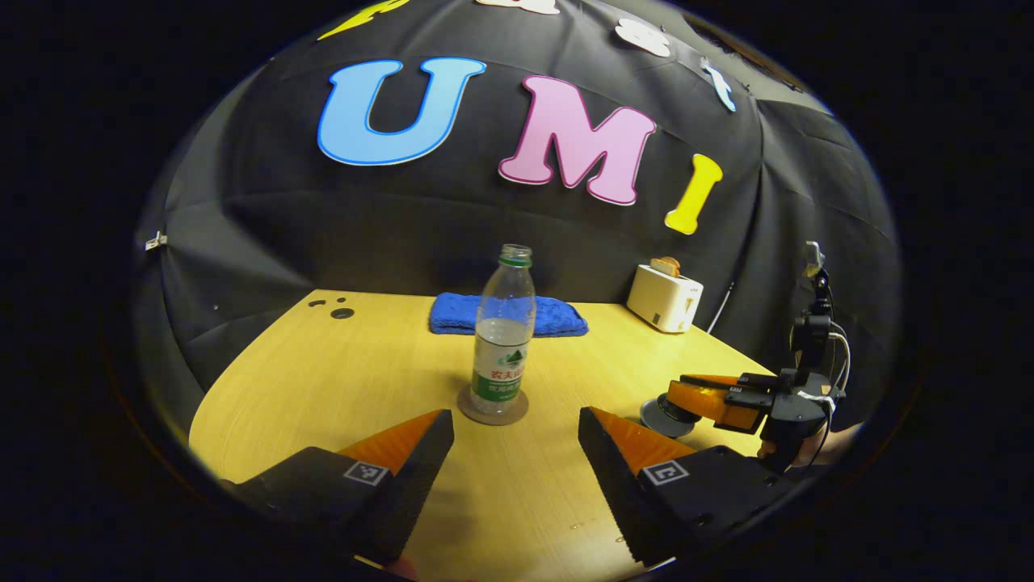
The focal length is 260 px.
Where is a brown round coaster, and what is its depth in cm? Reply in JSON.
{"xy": [489, 419], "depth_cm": 31.2}
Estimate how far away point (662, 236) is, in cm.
67.7
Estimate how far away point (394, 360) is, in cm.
39.7
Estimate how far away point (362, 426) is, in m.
0.248
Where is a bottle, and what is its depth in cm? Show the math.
Location: (504, 324)
Opposite edges: (475, 327), (533, 332)
Apparent size = √((533 − 475)² + (332 − 327)²) = 58 px
Real size ≈ 6.3 cm
Depth = focal length × real size ÷ apparent size = 260 × 6.3 ÷ 58 = 28.2 cm
